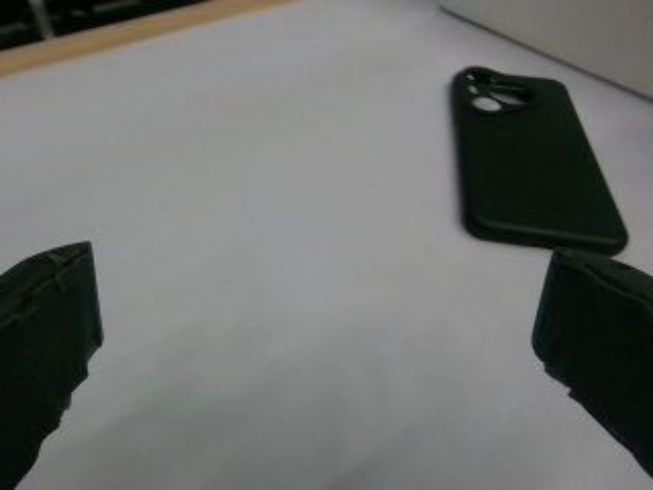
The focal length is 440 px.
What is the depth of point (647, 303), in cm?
6.8
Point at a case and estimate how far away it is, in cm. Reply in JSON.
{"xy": [531, 170], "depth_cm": 24.5}
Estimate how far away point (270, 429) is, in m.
0.162
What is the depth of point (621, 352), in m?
0.072
